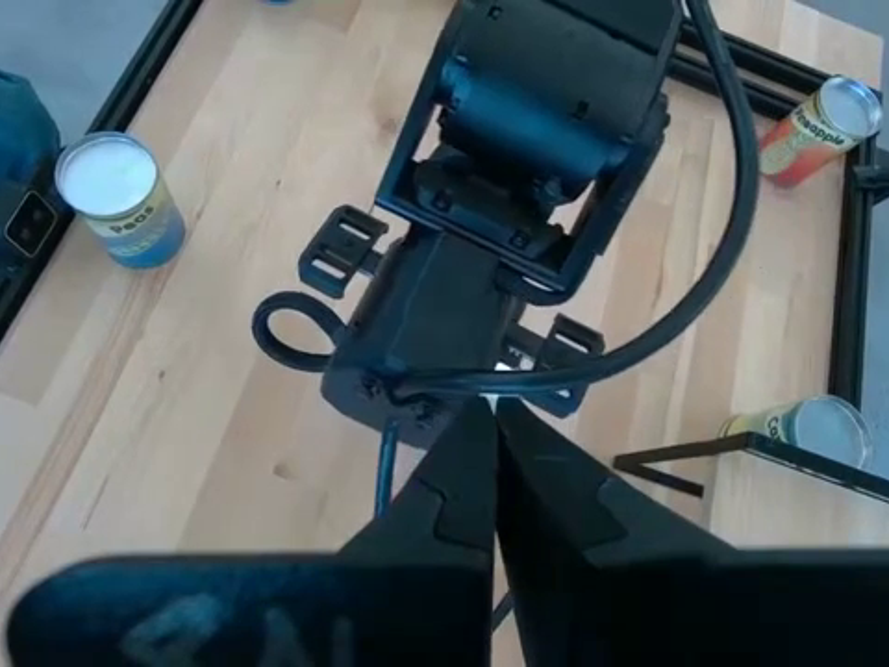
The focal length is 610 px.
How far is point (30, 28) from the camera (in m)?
1.434
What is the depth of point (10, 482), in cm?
44.7
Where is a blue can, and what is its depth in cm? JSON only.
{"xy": [110, 184], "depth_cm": 43.2}
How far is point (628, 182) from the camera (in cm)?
20.3
